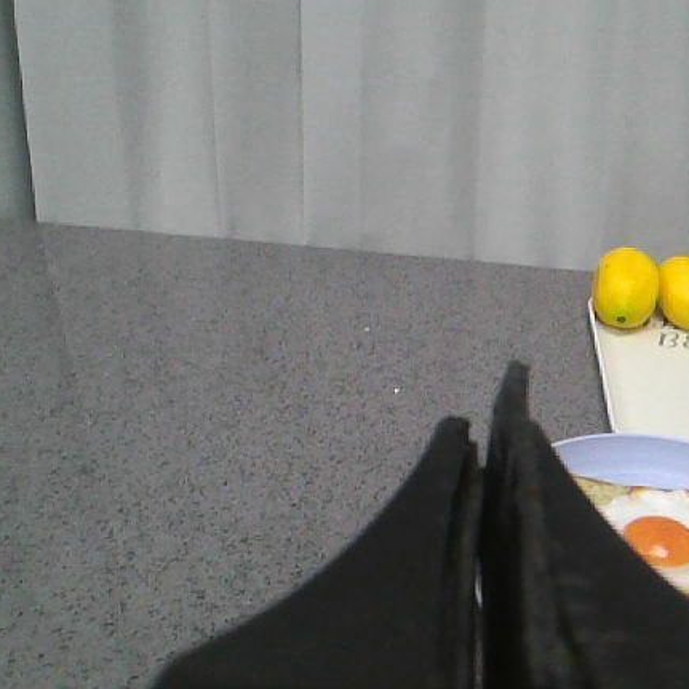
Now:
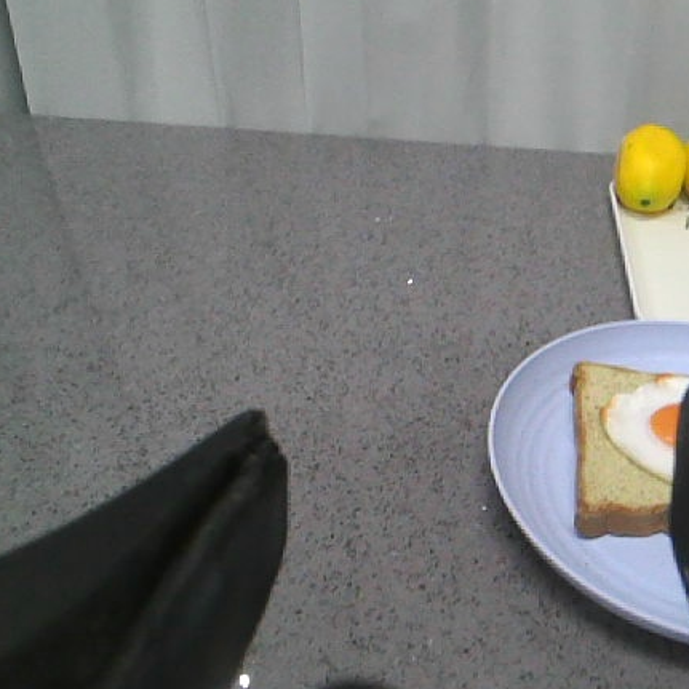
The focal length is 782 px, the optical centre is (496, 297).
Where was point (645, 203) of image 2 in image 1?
[621, 320]
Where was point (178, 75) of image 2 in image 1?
[183, 189]
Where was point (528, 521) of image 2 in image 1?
hidden
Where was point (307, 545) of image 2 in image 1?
hidden
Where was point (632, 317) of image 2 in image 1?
[607, 430]
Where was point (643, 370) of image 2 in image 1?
[617, 482]
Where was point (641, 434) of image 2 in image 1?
hidden
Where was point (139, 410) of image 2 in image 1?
[129, 513]
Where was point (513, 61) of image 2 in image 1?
[500, 184]
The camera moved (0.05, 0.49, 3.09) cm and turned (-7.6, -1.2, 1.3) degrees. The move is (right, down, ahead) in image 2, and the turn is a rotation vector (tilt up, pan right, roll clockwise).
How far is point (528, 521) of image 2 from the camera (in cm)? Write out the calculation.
Same point in image 1: hidden, so can't triangulate
Depth ≈ 37.3 cm
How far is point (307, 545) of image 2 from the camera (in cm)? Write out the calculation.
Same point in image 1: hidden, so can't triangulate
Depth ≈ 37.8 cm
